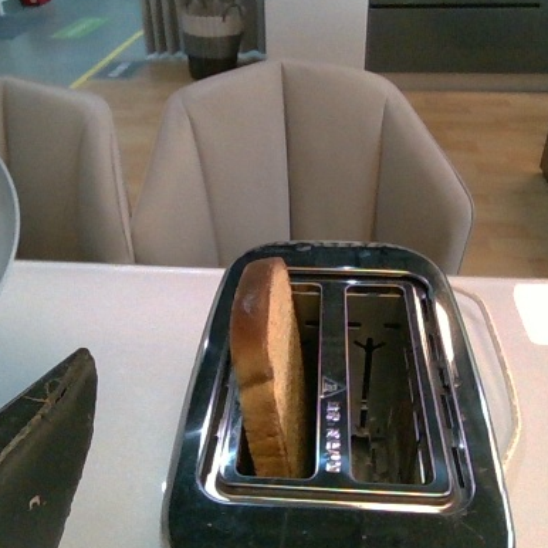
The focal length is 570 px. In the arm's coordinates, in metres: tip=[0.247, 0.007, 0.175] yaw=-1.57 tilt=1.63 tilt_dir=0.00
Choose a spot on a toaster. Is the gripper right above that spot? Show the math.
Toaster: pixel (473, 469)
Going straight down, the gripper lands: below the picture
Gap right in the picture ~ 0.076 m
Gap up in the picture ~ 0.103 m
Picture right, in the arm's axes = (cos(yaw), sin(yaw)) = (cos(-1.57), sin(-1.57)) = (0.001, -1.000)
Picture up, in the arm's axes = (-sin(yaw), cos(yaw)) = (1.000, 0.001)
Move = gap right * picture right + gap up * picture up = 0.076 * (0.001, -1.000) + 0.103 * (1.000, 0.001) = (0.103, -0.076) m
Goal = tip + move = (0.247, 0.007) + (0.103, -0.076) = (0.350, -0.069) m
Distance to move = sqrt(0.103**2 + (-0.076)**2) = 0.128 m
Lined up (within 0.02 m)? 0.128 >= 0.02, so no
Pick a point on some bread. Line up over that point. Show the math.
Bread: pixel (269, 369)
Going straight down, the gripper lands: below the picture
Gap right in the picture ~ -0.016 m
Gap up in the picture ~ 0.134 m
Picture right, in the arm's axes = (cos(yaw), sin(yaw)) = (cos(-1.57), sin(-1.57)) = (0.001, -1.000)
Picture up, in the arm's axes = (-sin(yaw), cos(yaw)) = (1.000, 0.001)
Move = gap right * picture right + gap up * picture up = -0.016 * (0.001, -1.000) + 0.134 * (1.000, 0.001) = (0.134, 0.016) m
Goal = tip + move = (0.247, 0.007) + (0.134, 0.016) = (0.381, 0.023) m
Distance to move = sqrt(0.134**2 + 0.016**2) = 0.135 m
Already lined up (within 0.02 m)? 0.135 >= 0.02, so no
